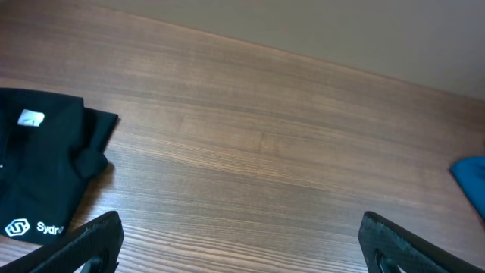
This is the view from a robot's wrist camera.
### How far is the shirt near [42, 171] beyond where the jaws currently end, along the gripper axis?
21.9 centimetres along the approach axis.

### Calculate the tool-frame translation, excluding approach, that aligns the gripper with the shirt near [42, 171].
Move 28.6 centimetres to the left and 12.4 centimetres down.

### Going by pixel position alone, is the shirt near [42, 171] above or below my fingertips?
The shirt near [42, 171] appears above the fingertips in the shot.

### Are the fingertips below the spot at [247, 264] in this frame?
No.

